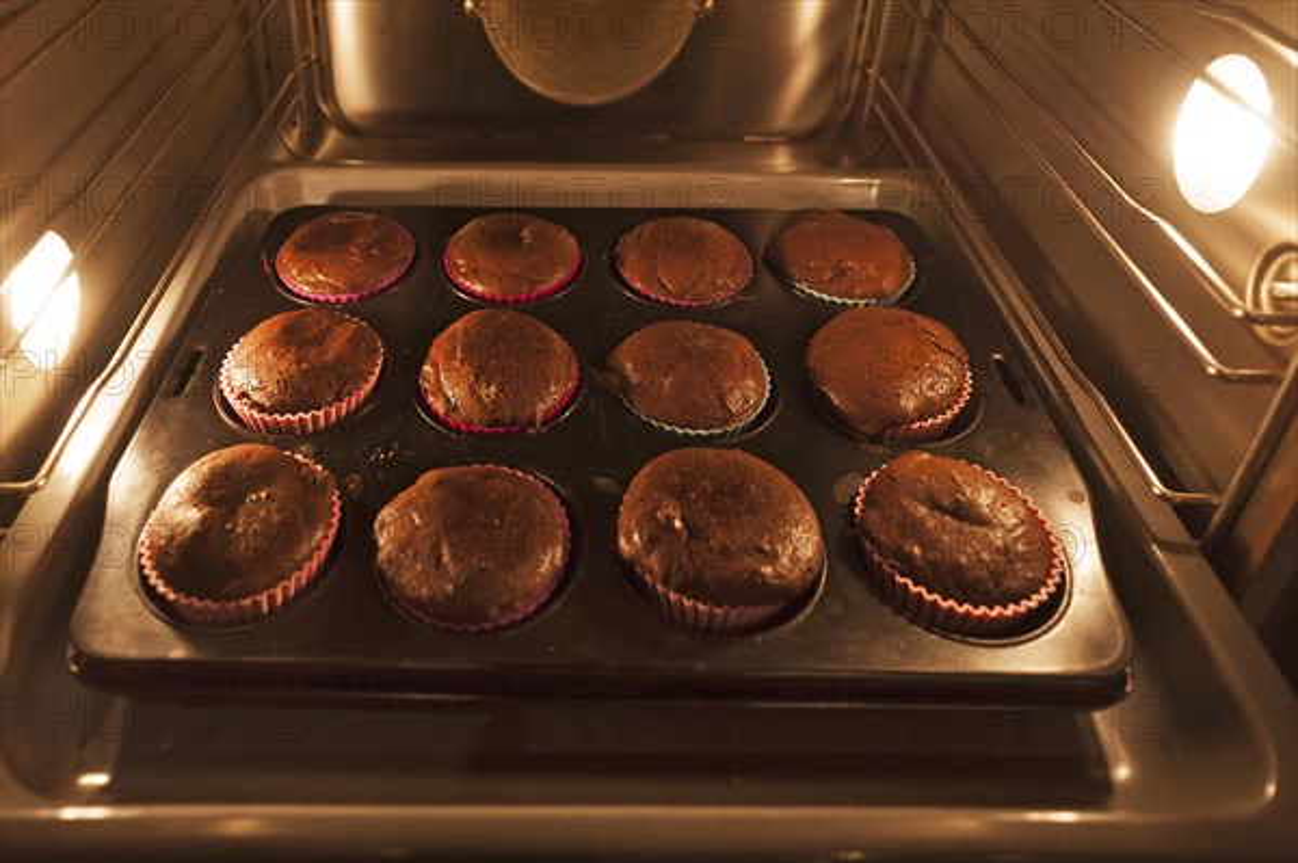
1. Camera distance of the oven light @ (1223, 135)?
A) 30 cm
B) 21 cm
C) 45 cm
C)
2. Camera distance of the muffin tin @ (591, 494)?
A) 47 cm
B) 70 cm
A)
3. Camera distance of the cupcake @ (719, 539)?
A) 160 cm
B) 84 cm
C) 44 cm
C)
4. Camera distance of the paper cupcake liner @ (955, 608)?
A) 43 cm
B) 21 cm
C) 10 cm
A)
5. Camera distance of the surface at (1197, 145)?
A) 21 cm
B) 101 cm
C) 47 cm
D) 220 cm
C)
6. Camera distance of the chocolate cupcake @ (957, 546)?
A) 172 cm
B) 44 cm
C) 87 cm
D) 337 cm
B)
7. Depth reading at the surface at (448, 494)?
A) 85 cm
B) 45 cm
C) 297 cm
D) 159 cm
B)
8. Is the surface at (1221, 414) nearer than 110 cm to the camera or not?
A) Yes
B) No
A)
